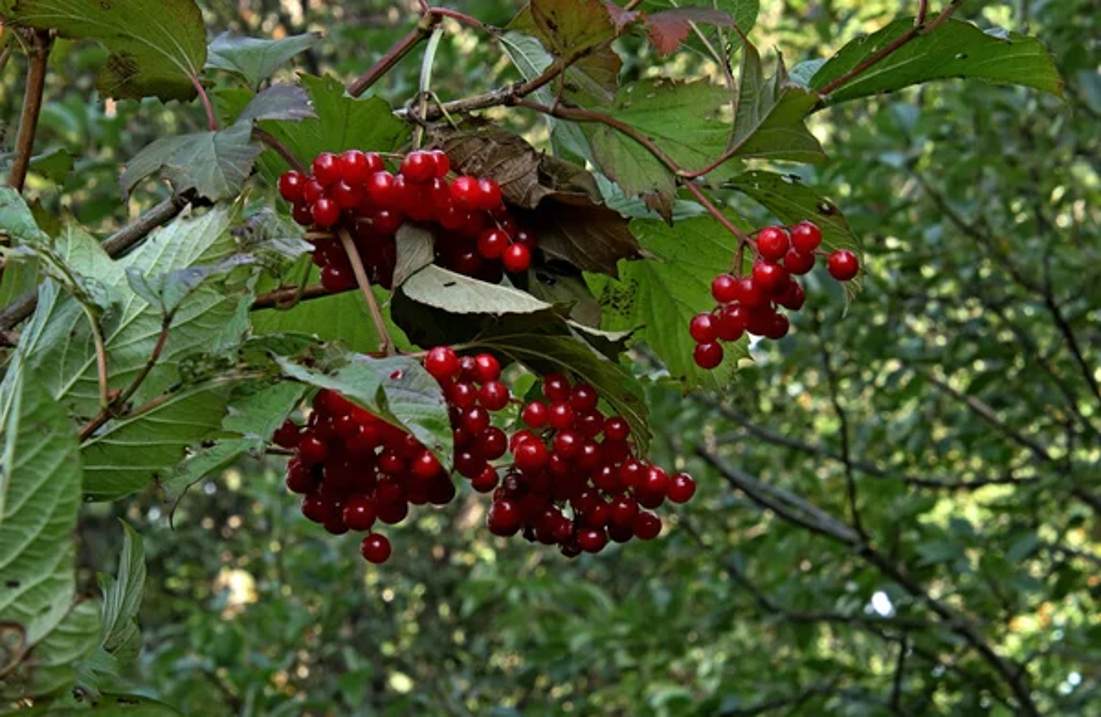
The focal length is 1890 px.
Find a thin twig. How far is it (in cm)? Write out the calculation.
Pixel: (367, 292)
Opposite edges: (342, 228), (391, 354)
Apparent size = √((391 − 342)² + (354 − 228)²) = 135 px
Physical size ≈ 4.0 cm
Distance from the camera = focal length × physical size ÷ apparent size = 1890 × 4.0 ÷ 135 = 56.0 cm
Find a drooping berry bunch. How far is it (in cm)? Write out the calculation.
Pixel: (399, 204)
Opposite edges: (279, 193), (534, 239)
Apparent size = √((534 − 279)² + (239 − 193)²) = 259 px
Physical size ≈ 7.9 cm
Distance from the camera = focal length × physical size ÷ apparent size = 1890 × 7.9 ÷ 259 = 57.6 cm
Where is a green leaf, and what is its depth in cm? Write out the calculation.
Pixel: (940, 61)
Opposite edges: (815, 72), (1050, 55)
Apparent size = √((1050 − 815)² + (72 − 55)²) = 236 px
Physical size ≈ 7.8 cm
Distance from the camera = focal length × physical size ÷ apparent size = 1890 × 7.8 ÷ 236 = 62.5 cm
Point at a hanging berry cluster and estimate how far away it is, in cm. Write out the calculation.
Pixel: (534, 490)
Opposite edges: (274, 439), (692, 483)
Apparent size = √((692 − 274)² + (483 − 439)²) = 420 px
Physical size ≈ 13.1 cm
Distance from the camera = focal length × physical size ÷ apparent size = 1890 × 13.1 ÷ 420 = 59.0 cm
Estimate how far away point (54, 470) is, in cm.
43.8
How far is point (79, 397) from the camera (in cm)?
54.3
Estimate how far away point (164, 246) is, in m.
0.551
